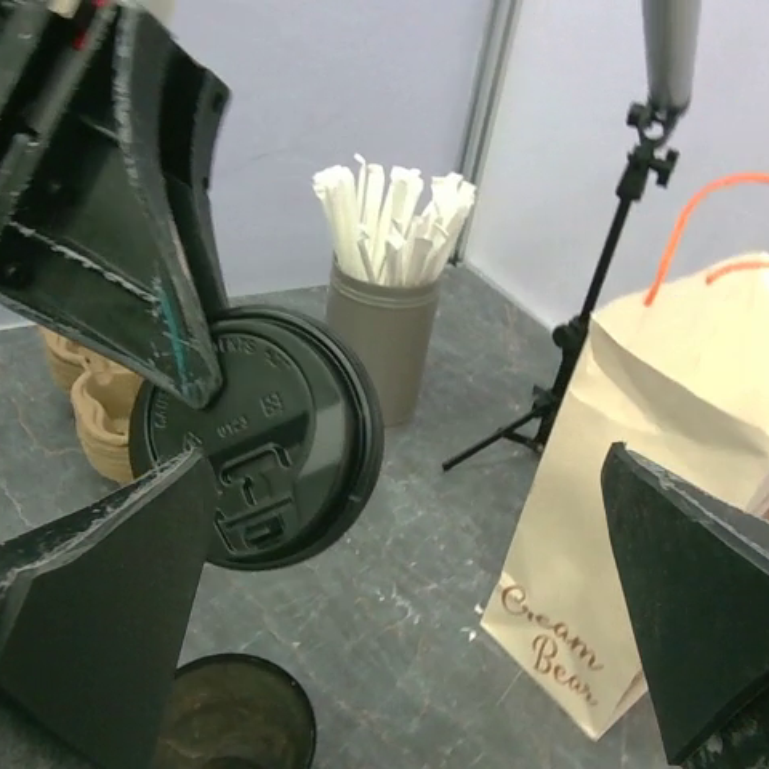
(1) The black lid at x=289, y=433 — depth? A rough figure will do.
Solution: The camera is 0.22 metres from the black lid at x=289, y=433.
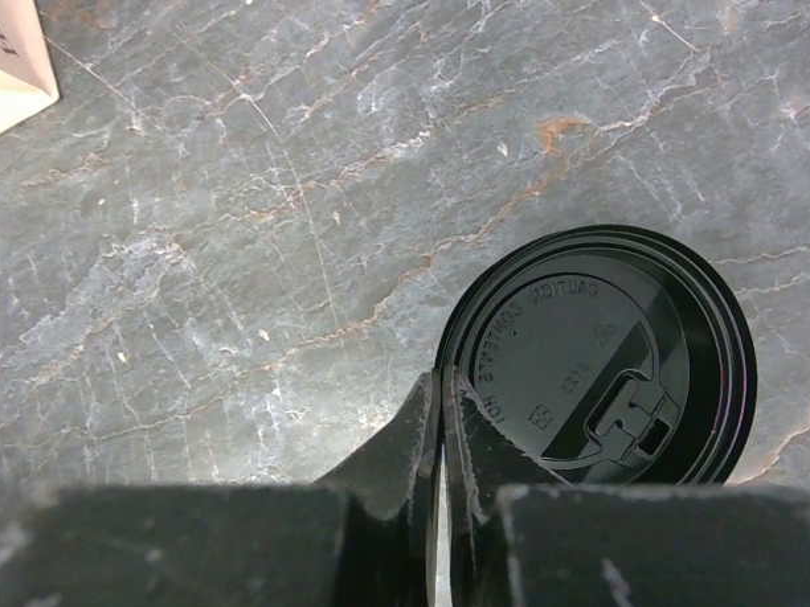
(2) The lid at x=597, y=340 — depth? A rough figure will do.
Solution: The camera is 0.20 metres from the lid at x=597, y=340.
